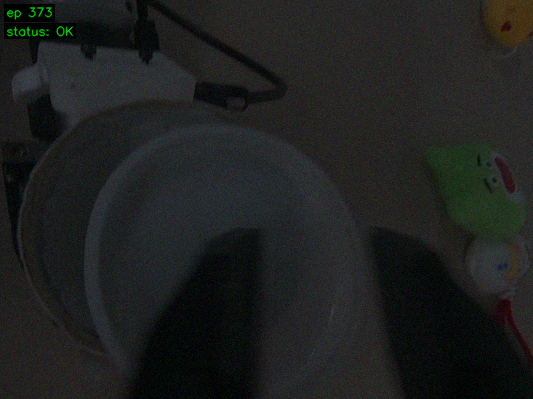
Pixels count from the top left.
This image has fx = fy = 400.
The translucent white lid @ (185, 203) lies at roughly 97mm from the camera.
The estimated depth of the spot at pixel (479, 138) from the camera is 423mm.
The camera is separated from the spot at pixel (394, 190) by 348mm.
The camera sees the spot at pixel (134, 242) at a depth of 91mm.
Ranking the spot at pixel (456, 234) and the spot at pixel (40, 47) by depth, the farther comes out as the spot at pixel (456, 234).
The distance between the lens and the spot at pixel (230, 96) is 174mm.
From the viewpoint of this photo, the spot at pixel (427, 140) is 380mm away.
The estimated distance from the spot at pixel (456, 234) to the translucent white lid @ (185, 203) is 348mm.
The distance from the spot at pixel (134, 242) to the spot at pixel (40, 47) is 105mm.
